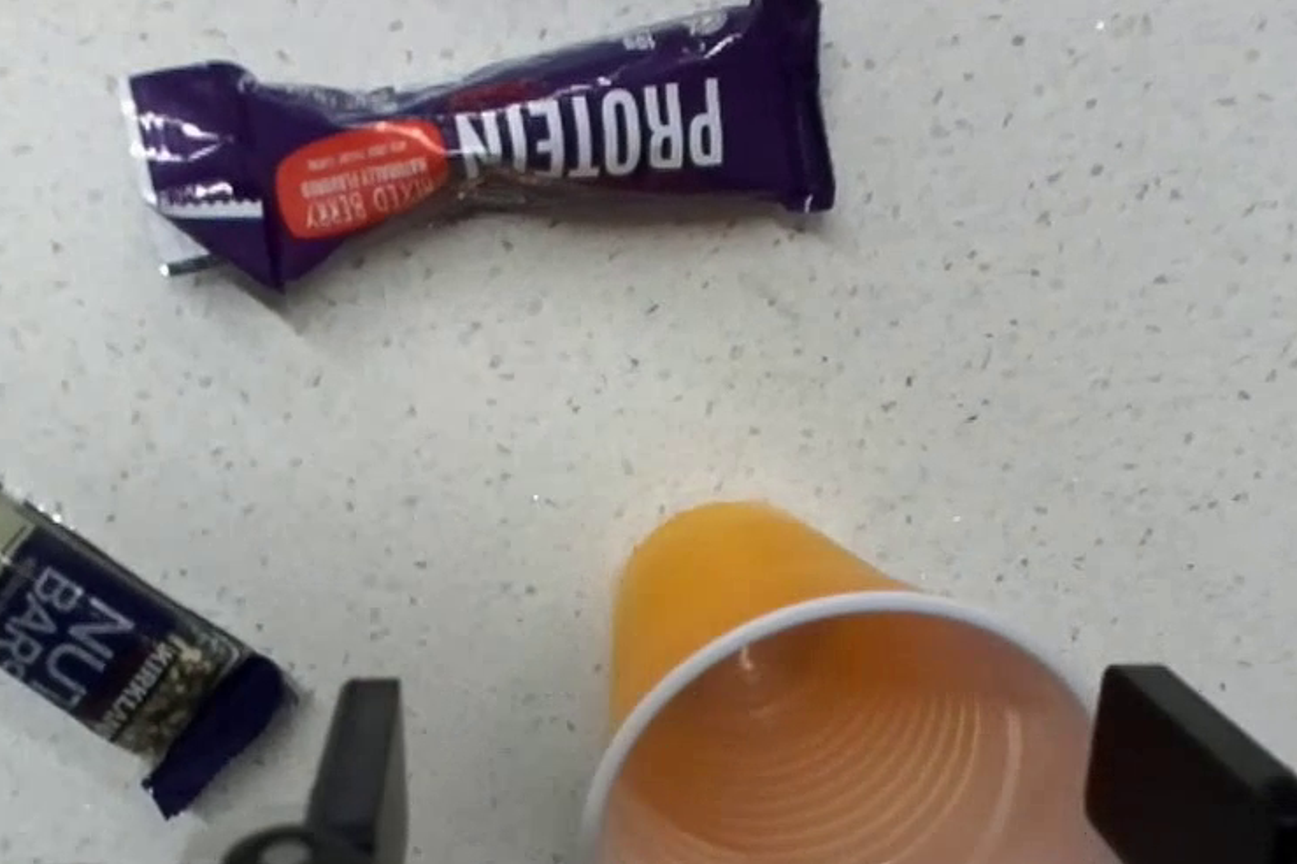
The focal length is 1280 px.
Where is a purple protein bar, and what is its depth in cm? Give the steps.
Pixel: (673, 108)
Edges: (146, 197), (818, 86)
Size in the image = sqrt((818 - 146)**2 + (197 - 86)**2) = 681 px
Real size ~ 14.3 cm
Distance = focal length * real size / size in the image = 1280 * 14.3 / 681 = 26.9 cm
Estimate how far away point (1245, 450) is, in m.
0.32
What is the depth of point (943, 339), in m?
0.30
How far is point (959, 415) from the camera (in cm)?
31.1
